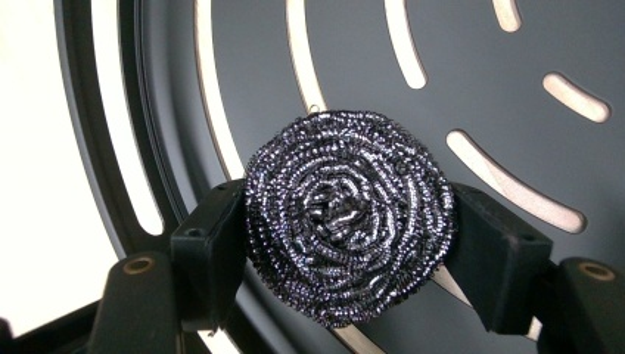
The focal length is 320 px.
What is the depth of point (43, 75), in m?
0.149
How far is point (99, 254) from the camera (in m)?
0.139
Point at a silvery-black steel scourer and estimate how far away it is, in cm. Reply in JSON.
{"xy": [350, 195], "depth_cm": 7.3}
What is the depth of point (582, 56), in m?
0.118
